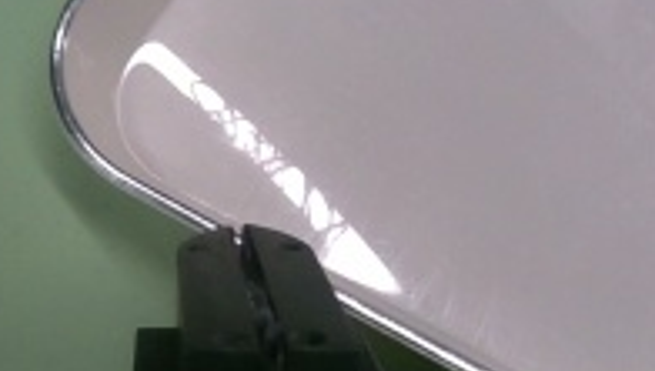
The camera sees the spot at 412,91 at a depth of 153 mm.
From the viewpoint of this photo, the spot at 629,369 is 133 mm away.
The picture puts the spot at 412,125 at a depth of 150 mm.
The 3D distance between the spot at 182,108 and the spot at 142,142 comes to 11 mm.
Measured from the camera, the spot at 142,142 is 144 mm away.
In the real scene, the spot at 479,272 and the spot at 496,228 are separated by 9 mm, point to point.
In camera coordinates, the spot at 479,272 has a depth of 138 mm.
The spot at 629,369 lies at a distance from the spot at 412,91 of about 63 mm.
